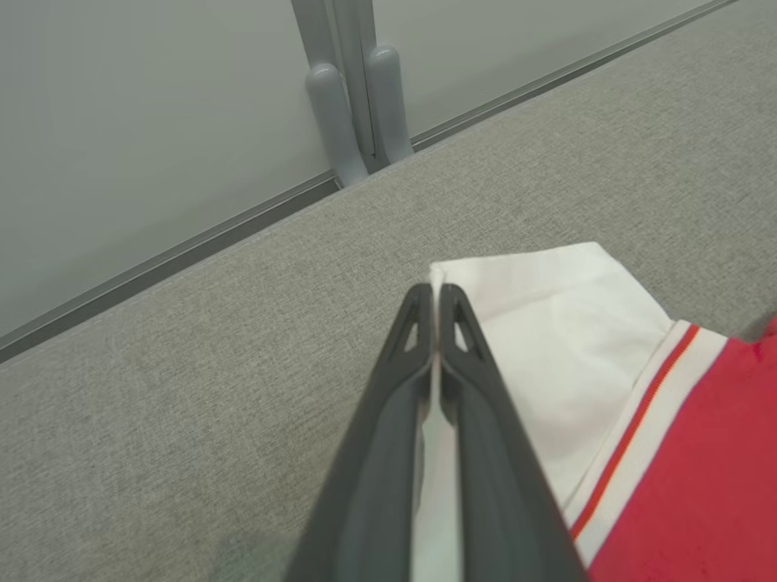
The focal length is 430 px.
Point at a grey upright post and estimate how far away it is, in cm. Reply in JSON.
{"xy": [342, 28], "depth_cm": 42.2}
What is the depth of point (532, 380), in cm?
17.2
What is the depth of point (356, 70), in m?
0.466
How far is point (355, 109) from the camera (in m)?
0.503
